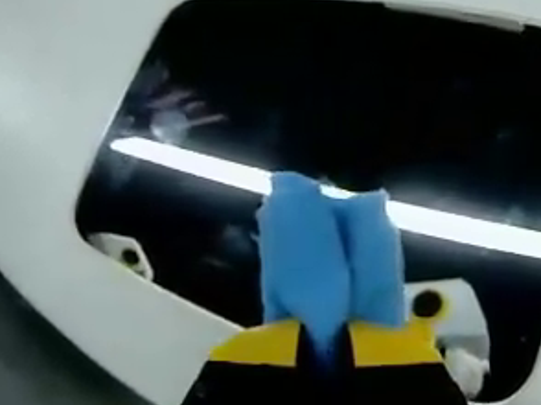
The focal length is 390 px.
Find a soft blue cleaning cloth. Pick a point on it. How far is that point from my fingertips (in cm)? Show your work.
Where the fingertips would meet: pixel (336, 307), depth ≈ 12.8 cm
Soft blue cleaning cloth: pixel (326, 256), depth ≈ 10.8 cm
Ahead = object depth − fingertip depth = 10.8 − 12.8 = -2.0 cm
Right of the fingertips ≈ -0.5 cm
Down from the fingertips ≈ -2.5 cm
Distance = √(ahead² + right² + down²) = √((-2.0)² + (-0.5)² + (-2.5)²) = 3.2 cm
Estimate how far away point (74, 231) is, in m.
0.186
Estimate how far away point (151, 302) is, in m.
0.156
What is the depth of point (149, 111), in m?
0.197
